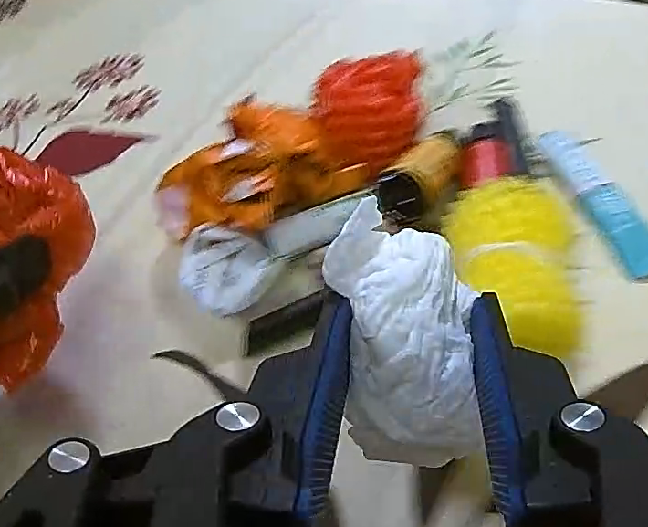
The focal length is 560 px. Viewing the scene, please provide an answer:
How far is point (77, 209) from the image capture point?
17.9 cm

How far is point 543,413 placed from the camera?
0.082m

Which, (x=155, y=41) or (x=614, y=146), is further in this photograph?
(x=155, y=41)

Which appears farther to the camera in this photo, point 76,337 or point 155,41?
point 155,41

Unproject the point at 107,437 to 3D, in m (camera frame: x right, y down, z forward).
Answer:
(-0.081, 0.066, 0.192)

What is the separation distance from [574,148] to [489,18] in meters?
0.194

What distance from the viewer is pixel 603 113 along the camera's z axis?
0.288 meters

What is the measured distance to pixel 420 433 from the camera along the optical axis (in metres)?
0.112

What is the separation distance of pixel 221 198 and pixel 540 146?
0.520ft

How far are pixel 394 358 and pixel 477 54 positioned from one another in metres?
0.305

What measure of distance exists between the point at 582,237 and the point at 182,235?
178 mm

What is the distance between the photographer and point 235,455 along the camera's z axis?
0.254 ft

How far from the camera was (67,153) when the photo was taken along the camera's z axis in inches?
12.66

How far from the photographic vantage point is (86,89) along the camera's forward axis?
0.378m

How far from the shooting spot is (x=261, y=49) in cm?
38.9

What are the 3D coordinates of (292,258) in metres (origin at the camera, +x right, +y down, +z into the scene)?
(-0.013, -0.002, 0.230)

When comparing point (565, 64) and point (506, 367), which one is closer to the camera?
point (506, 367)
